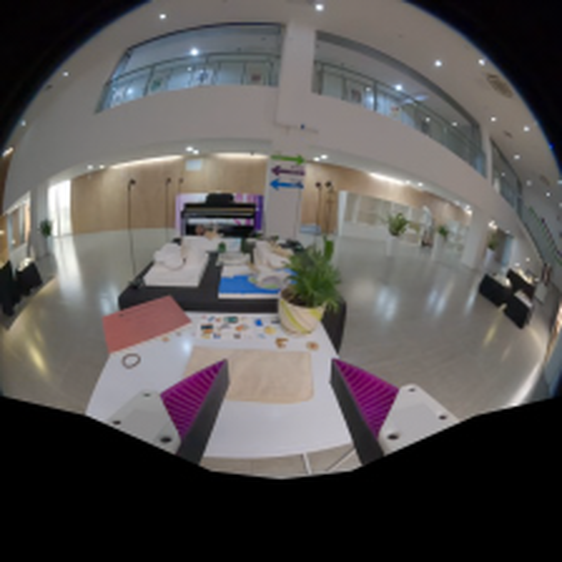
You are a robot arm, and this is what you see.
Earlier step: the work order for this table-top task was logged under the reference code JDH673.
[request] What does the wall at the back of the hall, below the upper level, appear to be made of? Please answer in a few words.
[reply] Light wood panelling
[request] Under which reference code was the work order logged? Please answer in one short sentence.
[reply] The work order was logged under the reference code JDH673.
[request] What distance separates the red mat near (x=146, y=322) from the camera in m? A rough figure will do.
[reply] 0.8 meters
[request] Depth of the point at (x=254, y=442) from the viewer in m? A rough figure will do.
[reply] 0.4 meters
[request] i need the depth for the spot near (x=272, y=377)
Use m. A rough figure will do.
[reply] 0.6 meters
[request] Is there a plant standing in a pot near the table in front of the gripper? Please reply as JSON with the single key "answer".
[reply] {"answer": "yes"}
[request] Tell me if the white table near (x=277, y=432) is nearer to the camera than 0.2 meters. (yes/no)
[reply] no
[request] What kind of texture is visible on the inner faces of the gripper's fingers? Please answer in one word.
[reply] Ridged
